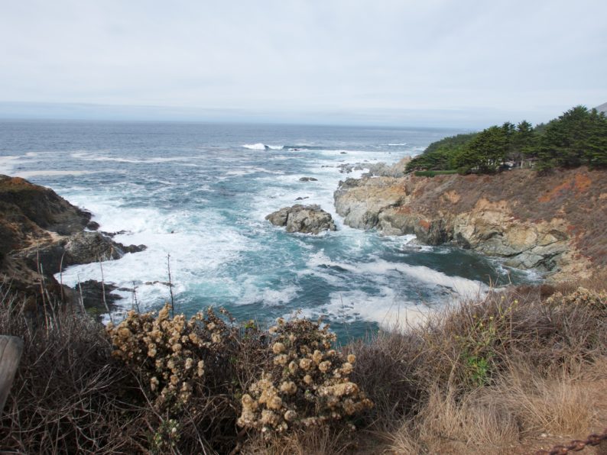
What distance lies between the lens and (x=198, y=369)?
3.67 metres

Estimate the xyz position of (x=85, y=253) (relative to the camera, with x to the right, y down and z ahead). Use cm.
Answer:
(-1225, 148, 2109)

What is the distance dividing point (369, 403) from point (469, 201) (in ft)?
93.8

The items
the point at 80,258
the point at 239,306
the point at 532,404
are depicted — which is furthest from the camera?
the point at 80,258

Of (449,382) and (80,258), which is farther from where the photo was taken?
(80,258)

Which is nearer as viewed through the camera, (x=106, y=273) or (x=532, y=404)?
(x=532, y=404)

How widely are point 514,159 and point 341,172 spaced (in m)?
28.3

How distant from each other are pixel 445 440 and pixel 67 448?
11.0 feet

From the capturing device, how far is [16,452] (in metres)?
2.77

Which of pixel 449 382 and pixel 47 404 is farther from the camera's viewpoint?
pixel 449 382

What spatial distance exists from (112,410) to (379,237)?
1035 inches

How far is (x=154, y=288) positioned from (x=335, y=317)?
897cm

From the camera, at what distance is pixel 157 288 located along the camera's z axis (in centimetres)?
1855

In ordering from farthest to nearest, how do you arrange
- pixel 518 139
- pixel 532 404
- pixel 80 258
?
pixel 518 139
pixel 80 258
pixel 532 404

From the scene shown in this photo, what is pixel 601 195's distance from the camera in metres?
24.5

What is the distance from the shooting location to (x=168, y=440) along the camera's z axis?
3225 millimetres

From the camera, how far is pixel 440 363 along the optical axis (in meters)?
4.86

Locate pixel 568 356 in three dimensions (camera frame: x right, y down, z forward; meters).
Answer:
(3.55, 1.73, 5.04)

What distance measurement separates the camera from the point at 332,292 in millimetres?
19281

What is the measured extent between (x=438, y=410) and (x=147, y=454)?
9.37ft

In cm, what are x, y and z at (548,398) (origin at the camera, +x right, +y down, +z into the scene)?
(258, 180, 395)

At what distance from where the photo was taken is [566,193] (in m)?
26.0
